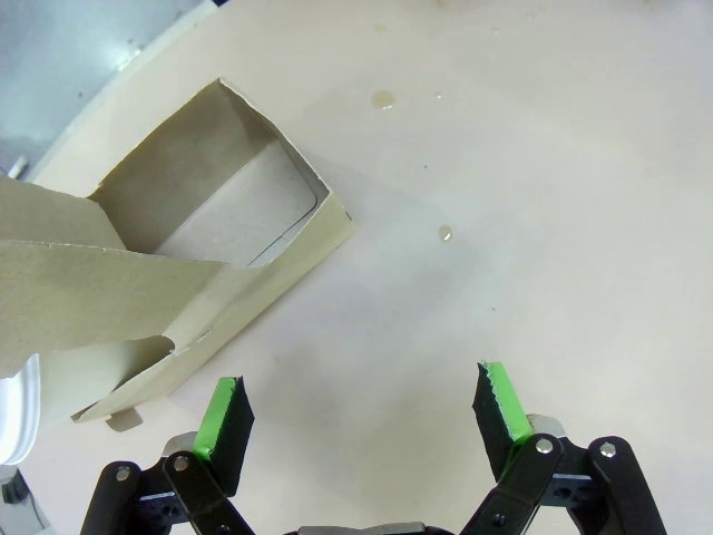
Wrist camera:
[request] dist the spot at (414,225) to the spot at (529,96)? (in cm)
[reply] 12.1
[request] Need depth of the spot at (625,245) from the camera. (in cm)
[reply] 22.2
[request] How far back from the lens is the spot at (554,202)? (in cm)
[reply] 23.0
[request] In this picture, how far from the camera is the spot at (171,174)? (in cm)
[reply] 20.5
